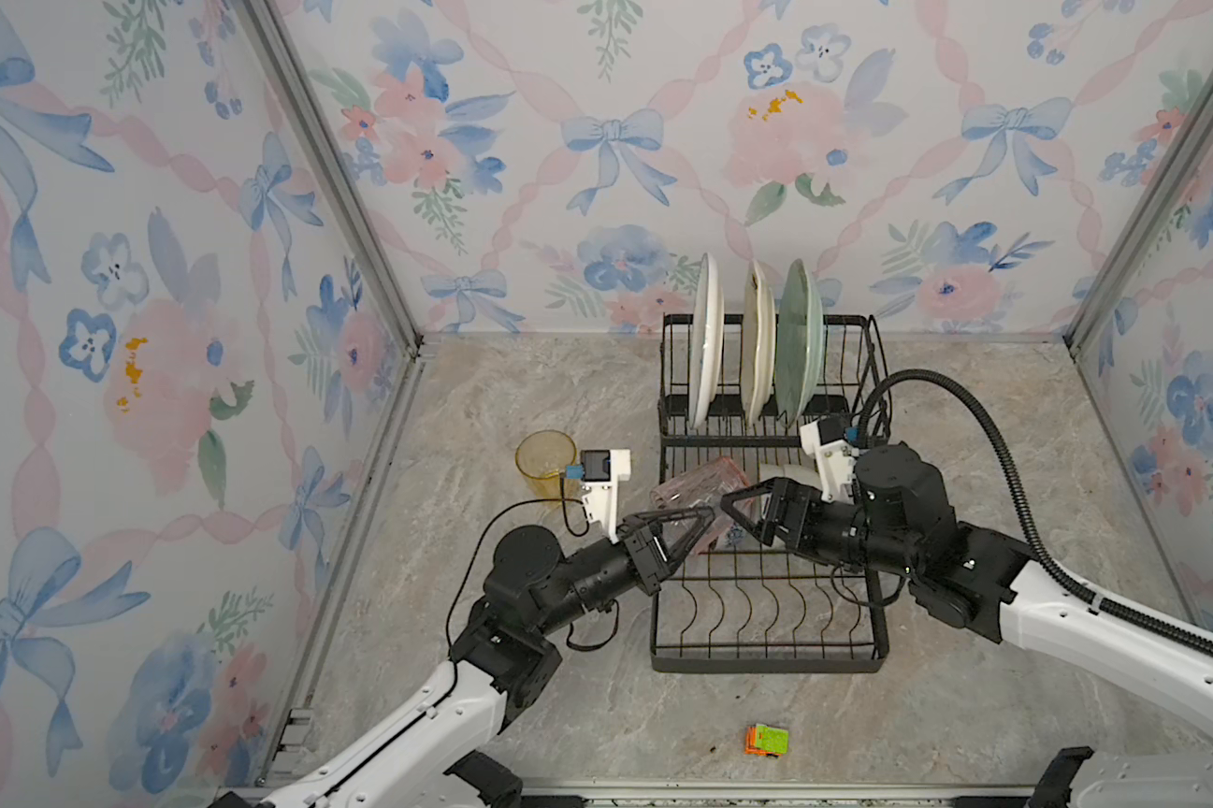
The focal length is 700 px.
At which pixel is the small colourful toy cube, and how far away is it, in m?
(759, 739), 0.793 m
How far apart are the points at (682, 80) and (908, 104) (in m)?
0.311
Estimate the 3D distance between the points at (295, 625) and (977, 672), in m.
0.892
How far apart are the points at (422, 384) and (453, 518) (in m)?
0.293
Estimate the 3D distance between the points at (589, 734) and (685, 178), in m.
0.762
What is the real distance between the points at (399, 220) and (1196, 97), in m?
1.145
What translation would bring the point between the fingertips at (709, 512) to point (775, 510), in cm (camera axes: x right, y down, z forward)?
6.2, -1.2, -6.2
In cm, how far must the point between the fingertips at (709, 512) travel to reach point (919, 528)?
22.4
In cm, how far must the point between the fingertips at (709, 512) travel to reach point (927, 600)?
23.5
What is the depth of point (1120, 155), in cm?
100.6
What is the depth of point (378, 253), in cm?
110.6
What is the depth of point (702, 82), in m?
0.929
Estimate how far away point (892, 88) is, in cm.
93.5
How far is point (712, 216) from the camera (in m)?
1.082
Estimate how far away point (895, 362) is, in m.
1.205
